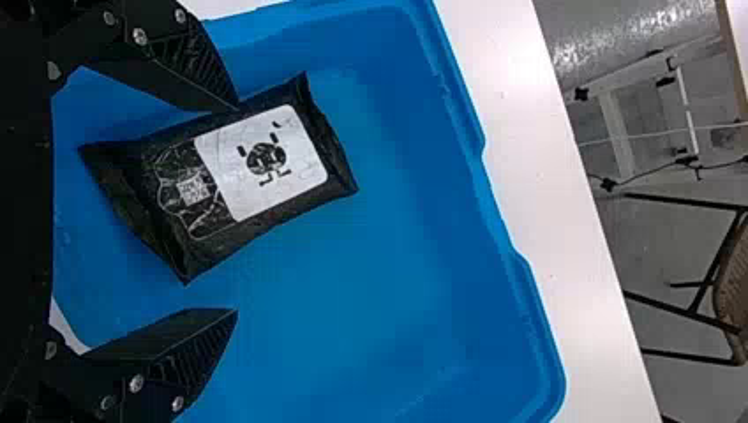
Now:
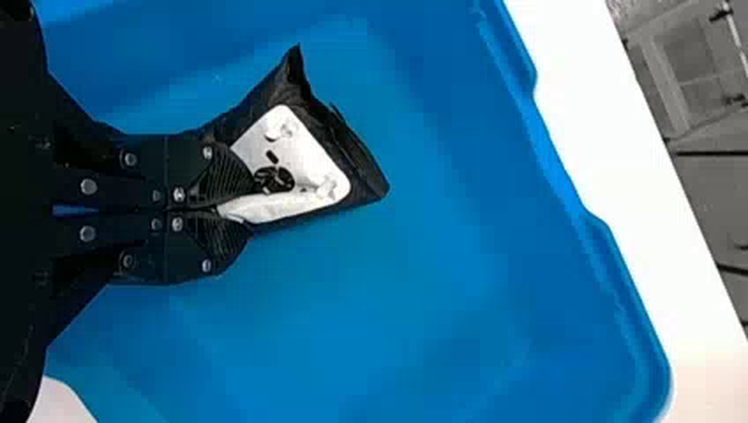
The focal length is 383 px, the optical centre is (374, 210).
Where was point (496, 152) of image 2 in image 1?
[450, 196]
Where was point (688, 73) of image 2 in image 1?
[638, 127]
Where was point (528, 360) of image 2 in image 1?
[460, 368]
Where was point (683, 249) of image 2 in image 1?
[599, 286]
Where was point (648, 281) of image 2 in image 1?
[567, 310]
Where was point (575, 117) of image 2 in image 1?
[521, 169]
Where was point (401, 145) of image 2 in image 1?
[374, 180]
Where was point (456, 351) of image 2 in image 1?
[401, 355]
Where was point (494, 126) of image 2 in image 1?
[450, 176]
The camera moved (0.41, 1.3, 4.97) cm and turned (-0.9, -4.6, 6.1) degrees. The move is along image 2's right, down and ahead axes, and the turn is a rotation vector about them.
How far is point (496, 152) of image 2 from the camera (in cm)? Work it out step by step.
Match in image 1: (450, 196)
Lens distortion: small
With the camera's turn undone = (450, 196) rotated by (0.9, 4.6, -6.1) degrees = (480, 180)
Disparity in y = 180 - 152 = 28 px
Pixels from centre = 180 - 210 = -30 px
Depth = (focal length * move down - pixels from centre * move ahead) / disparity = (383 * 1.3 - (-30) * 4.97) / 28 = (497.9 - (-149.1)) / 28 = 647 / 28 = 23.1 cm
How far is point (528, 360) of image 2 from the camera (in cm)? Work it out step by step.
Match in image 1: (460, 368)
Lens distortion: small
With the camera's turn undone = (460, 368) rotated by (0.9, 4.6, -6.1) degrees = (509, 353)
Disparity in x = 509 - 528 = -19 px
Pixels from centre = 509 - 374 = 135 px
Depth = (focal length * move right - pixels from centre * move ahead) / disparity = (383 * 0.41 - 135 * 4.97) / (-19) = (157.03 - 670.95) / (-19) = -513.92 / (-19) = 27.0 cm
